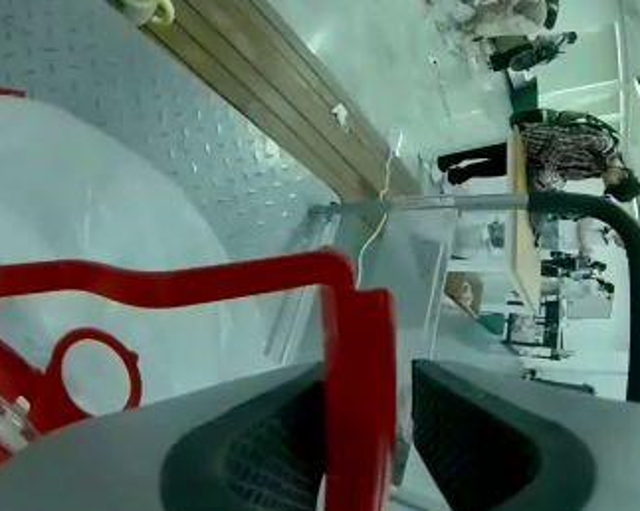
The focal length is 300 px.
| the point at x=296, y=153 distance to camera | 1091 millimetres |
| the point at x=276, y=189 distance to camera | 656 millimetres |
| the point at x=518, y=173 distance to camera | 1456 millimetres |
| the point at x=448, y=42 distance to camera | 2658 millimetres |
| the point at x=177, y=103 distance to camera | 494 millimetres |
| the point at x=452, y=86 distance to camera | 2629 millimetres |
